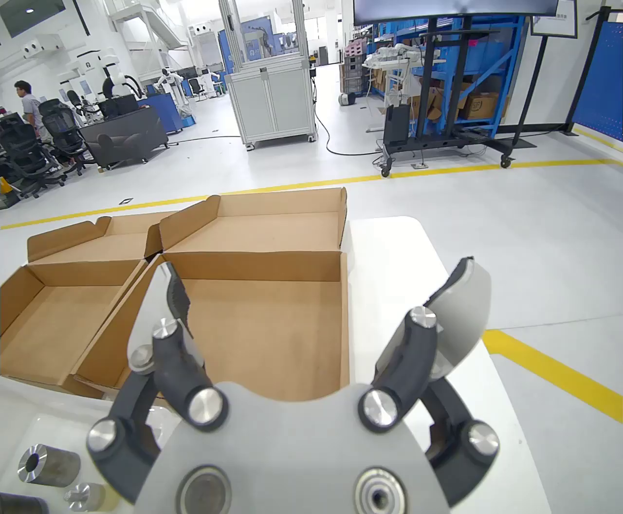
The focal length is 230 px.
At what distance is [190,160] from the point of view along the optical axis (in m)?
2.441

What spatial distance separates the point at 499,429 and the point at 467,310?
246 mm

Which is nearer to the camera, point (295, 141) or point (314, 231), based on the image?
point (314, 231)

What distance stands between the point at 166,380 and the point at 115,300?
0.364m

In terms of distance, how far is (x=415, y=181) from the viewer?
1.460 metres

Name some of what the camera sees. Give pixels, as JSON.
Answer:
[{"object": "steel cylinder", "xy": [46, 465]}]

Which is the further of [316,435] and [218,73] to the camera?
[218,73]

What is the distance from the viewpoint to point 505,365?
0.650 m

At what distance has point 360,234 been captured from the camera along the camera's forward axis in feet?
1.508

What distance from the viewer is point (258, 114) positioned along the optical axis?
2.070m

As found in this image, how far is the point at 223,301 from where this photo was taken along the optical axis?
0.388 metres

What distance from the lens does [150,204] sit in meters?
1.863

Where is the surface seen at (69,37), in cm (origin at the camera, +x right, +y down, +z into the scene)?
(-397.6, -357.0, 343.6)

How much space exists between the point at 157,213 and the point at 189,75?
5.078 metres

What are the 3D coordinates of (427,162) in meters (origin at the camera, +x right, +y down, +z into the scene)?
(0.886, -0.596, 1.613)

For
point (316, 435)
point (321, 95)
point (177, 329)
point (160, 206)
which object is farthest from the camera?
point (321, 95)

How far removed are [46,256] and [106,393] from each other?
38.1 cm

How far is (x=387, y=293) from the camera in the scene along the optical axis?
35.0cm
